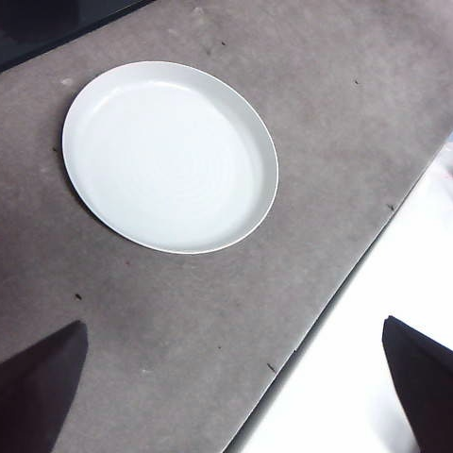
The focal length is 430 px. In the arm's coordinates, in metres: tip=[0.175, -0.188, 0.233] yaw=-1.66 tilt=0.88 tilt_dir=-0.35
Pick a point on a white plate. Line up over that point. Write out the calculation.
White plate: pixel (170, 156)
Where the gripper would land: (149, 403)
Gap right in the picture ≈ -0.003 m
Gap up in the picture ≈ 0.203 m
Picture right, in the arm's axes = (cos(yaw), sin(yaw)) = (cos(-1.66), sin(-1.66)) = (-0.089, -0.996)
Picture up, in the arm's axes = (-sin(yaw), cos(yaw)) = (0.996, -0.089)
Move = gap right × picture right + gap up × picture up = -0.003 × (-0.089, -0.996) + 0.203 × (0.996, -0.089) = (0.202, -0.015) m
Goal = tip + move = (0.175, -0.188) + (0.202, -0.015) = (0.377, -0.203) m
Distance to move = √(0.202² + (-0.015)²) = 0.203 m
Lined up to begin with (within 0.02 m)? 0.203 ≥ 0.02, so no
